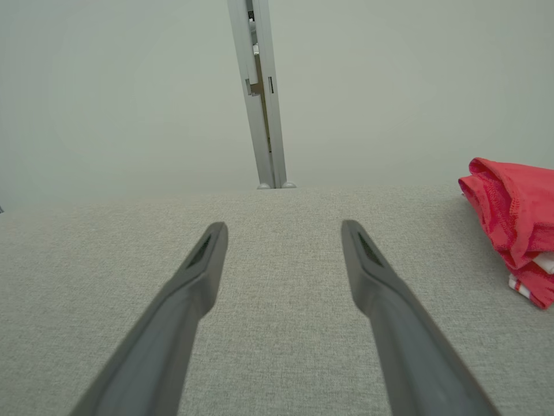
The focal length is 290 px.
<question>How far from the camera would you say the spot at pixel x=405, y=63 is? [millimeters]</question>
<answer>About 587 mm.</answer>
<question>How far into the scene is the spot at pixel x=122, y=248, counting from the camera? [millimeters]</question>
<answer>About 343 mm.</answer>
<question>Do you think the spot at pixel x=456, y=194 or the spot at pixel x=298, y=90 is closer to the camera?</question>
<answer>The spot at pixel x=456, y=194.</answer>
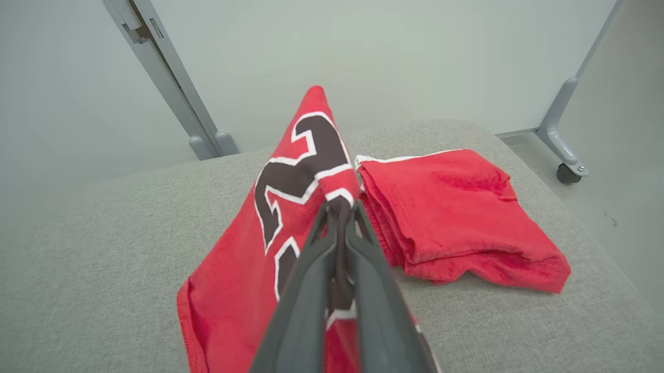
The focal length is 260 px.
<question>How far from the camera would you say the spot at pixel x=374, y=77 is? [millimeters]</question>
<answer>About 603 mm.</answer>
<question>How far into the scene is the spot at pixel x=122, y=50, counting from the camera? [millimeters]</question>
<answer>About 489 mm.</answer>
<question>Do you think the spot at pixel x=218, y=189 or the spot at pixel x=485, y=183 is closer to the camera?</question>
<answer>The spot at pixel x=485, y=183.</answer>
